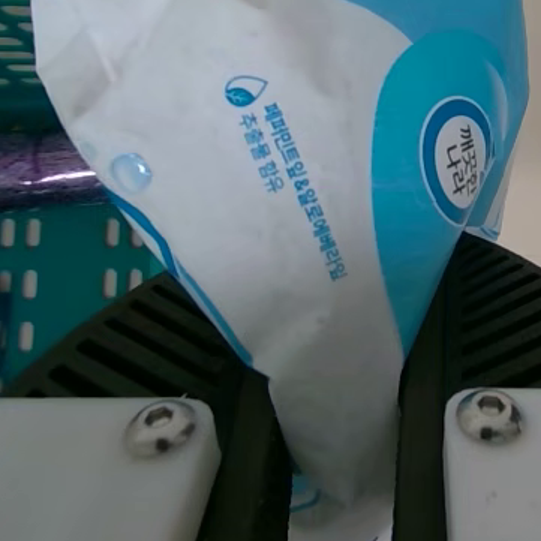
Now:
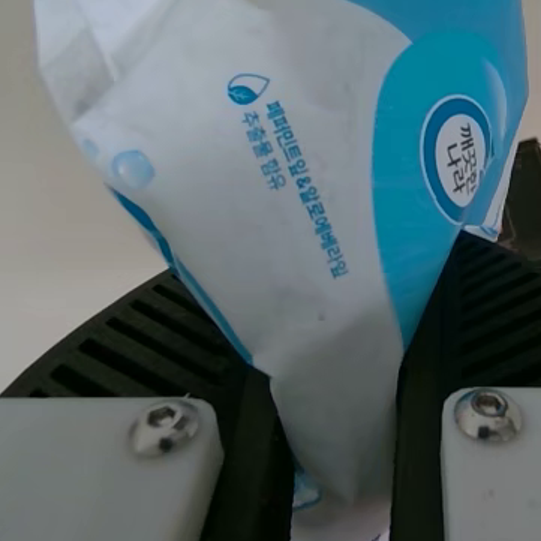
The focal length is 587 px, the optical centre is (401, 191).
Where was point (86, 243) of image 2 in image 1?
hidden
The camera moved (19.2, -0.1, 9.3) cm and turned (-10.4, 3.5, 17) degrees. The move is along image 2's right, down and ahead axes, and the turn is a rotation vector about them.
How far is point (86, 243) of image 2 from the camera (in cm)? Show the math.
Same point in image 1: hidden, so can't triangulate
Estimated depth ≈ 24.1 cm
